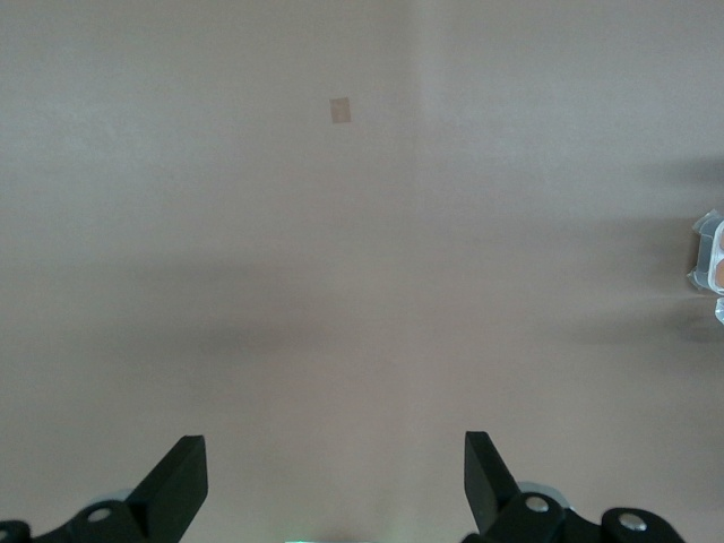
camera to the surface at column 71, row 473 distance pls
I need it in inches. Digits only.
25.9

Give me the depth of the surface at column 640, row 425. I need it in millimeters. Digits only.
634

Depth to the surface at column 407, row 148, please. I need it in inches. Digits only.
21.9

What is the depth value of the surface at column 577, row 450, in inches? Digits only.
25.3

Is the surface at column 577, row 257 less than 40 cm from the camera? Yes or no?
no

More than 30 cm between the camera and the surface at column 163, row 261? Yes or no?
yes

